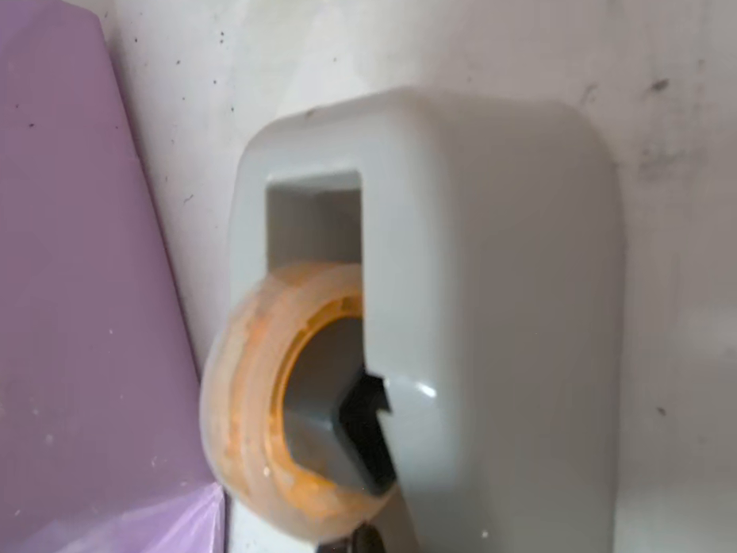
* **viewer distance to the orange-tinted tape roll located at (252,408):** 79 mm
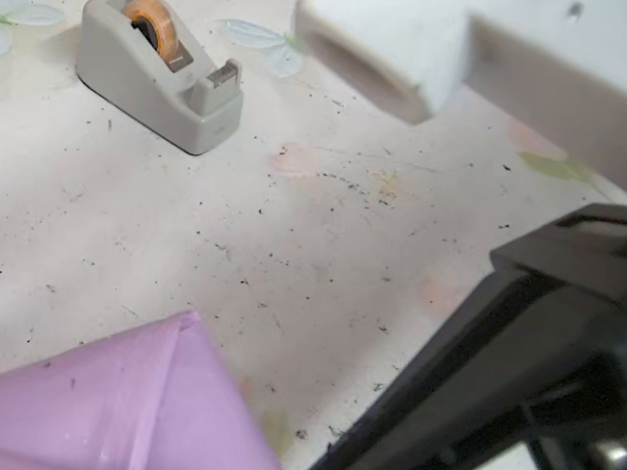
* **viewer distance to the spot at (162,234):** 319 mm
